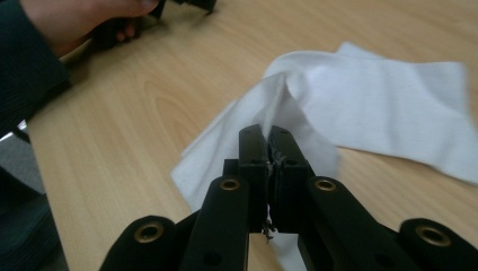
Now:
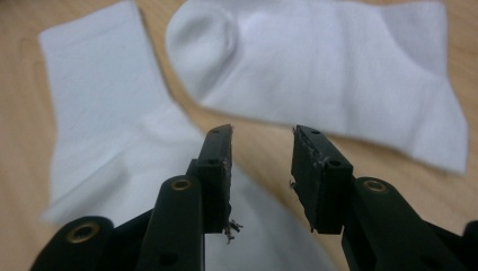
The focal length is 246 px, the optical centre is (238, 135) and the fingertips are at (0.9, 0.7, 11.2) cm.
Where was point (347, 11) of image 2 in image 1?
[388, 66]
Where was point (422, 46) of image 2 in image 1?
[447, 93]
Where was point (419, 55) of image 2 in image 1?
[446, 99]
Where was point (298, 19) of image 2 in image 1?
[351, 71]
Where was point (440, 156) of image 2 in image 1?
[467, 172]
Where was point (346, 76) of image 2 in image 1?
[389, 112]
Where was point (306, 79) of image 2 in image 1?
[358, 114]
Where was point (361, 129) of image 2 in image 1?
[402, 150]
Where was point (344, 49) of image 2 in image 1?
[387, 93]
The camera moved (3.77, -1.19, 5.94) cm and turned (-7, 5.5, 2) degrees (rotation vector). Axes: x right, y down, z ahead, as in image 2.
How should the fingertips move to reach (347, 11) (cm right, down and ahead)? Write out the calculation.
Match in image 1: (388, 66)
Lens distortion: small
With the camera's turn undone = (388, 66) rotated by (7, -5.5, -2) degrees = (360, 32)
Parallax in y = 32 - 11 = 21 px
Pixels from centre = 32 - 135 = -103 px
Depth = (focal length * move down - pixels from centre * move ahead) / parallax = (246 * (-1.19) - (-103) * 5.94) / 21 = (-292.74 - (-611.82)) / 21 = 319.08 / 21 = 15.2 cm
Right of the camera = (x - centre x) * depth / focal length = (347 - 238) * 15.2 / 246 = 6.7 cm
Down from the camera = (y - centre y) * depth / focal length = (11 - 135) * 15.2 / 246 = -7.7 cm
From the fingertips = (right, down, depth) - fingertips = (6.7, -7.7, 15.2) - (0.9, 0.7, 11.2) = (5.8, -8.4, 4.0) cm
Between the fingers? no
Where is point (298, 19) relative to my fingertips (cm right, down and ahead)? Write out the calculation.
Match in image 1: (351, 71)
Lens distortion: small
With the camera's turn undone = (351, 71) rotated by (7, -5.5, -2) degrees = (325, 37)
Parallax in x = 325 - 298 = 27 px
Pixels from centre = 325 - 238 = 87 px
Depth = (focal length * move right - pixels from centre * move ahead) / parallax = (246 * 3.77 - 87 * 5.94) / 27 = (927.42 - 516.78) / 27 = 410.64 / 27 = 15.2 cm
Right of the camera = (x - centre x) * depth / focal length = (298 - 238) * 15.2 / 246 = 3.7 cm
Down from the camera = (y - centre y) * depth / focal length = (19 - 135) * 15.2 / 246 = -7.2 cm
From the fingertips = (right, down, depth) - fingertips = (3.7, -7.2, 15.2) - (0.9, 0.7, 11.2) = (2.8, -7.9, 4.0) cm
Between the fingers? no
